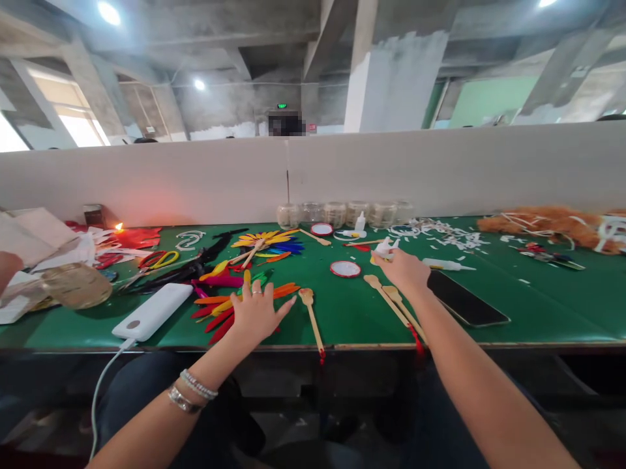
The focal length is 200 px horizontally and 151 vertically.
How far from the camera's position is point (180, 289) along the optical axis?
420 mm

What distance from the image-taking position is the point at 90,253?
1.833 ft

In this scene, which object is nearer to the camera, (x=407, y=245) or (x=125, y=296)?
(x=125, y=296)

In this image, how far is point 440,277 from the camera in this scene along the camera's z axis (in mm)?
546

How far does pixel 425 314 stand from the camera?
1.109ft

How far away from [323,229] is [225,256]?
1.126ft

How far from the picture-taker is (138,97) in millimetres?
4417

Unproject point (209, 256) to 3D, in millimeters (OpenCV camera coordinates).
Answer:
(-315, 87, 580)

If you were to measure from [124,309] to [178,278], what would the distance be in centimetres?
12.7

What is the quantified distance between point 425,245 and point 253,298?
1.880ft

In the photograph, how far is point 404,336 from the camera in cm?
37.1

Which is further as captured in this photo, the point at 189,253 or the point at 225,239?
the point at 225,239

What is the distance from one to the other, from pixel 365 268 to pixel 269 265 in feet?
0.813

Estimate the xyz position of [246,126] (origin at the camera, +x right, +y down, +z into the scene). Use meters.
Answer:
(-2.158, -4.629, 6.351)

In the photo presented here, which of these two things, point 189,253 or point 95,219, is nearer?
point 189,253

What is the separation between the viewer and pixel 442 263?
1.879 ft

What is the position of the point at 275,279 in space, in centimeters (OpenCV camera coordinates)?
(-9.2, 14.5, 48.6)

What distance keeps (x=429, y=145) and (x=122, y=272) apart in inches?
62.22

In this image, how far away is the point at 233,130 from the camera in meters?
6.091

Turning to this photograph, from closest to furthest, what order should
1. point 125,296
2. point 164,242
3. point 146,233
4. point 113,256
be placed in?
1. point 125,296
2. point 113,256
3. point 164,242
4. point 146,233

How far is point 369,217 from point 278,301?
525 mm

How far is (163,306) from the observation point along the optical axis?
367 millimetres

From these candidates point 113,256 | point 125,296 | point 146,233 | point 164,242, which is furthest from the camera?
point 146,233
